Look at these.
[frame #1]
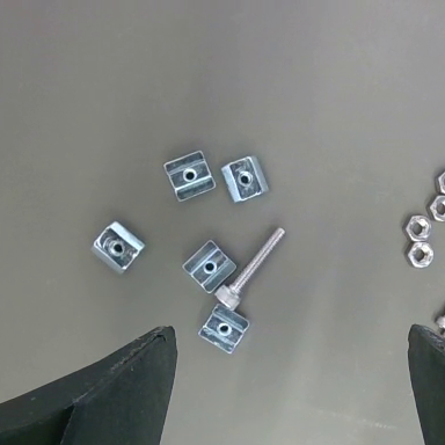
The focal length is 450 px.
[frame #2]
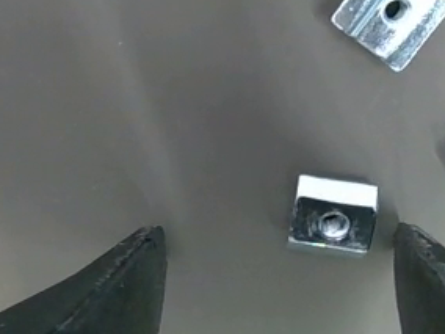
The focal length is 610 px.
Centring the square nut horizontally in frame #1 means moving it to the right.
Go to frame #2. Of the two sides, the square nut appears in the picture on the right.
